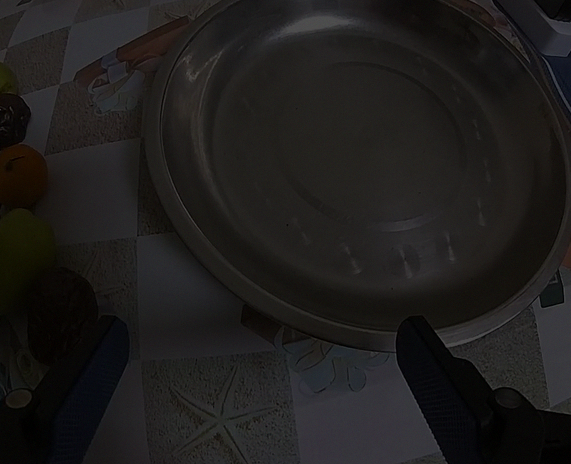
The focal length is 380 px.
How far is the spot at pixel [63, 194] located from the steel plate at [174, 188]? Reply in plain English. Straight-line distance, the spot at pixel [63, 194] to the steel plate at [174, 188]: 8.4cm.
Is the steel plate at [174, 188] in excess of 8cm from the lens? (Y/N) Y
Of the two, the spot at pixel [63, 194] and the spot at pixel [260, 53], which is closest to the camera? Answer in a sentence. Of the two, the spot at pixel [63, 194] and the spot at pixel [260, 53], the one nearest the camera is the spot at pixel [63, 194].
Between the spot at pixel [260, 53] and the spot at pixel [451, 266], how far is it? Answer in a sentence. Between the spot at pixel [451, 266] and the spot at pixel [260, 53], the distance is 16.8cm.
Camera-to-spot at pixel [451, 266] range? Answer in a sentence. From where the picture was taken, the spot at pixel [451, 266] is about 17.8cm away.
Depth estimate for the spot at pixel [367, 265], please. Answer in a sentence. The distance between the lens and the spot at pixel [367, 265] is 17.7cm.
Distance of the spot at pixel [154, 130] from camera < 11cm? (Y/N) N
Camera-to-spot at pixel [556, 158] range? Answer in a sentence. The z-distance from the camera to the spot at pixel [556, 158] is 17.3cm.
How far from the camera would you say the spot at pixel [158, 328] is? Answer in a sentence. The camera sees the spot at pixel [158, 328] at a depth of 16.3cm.
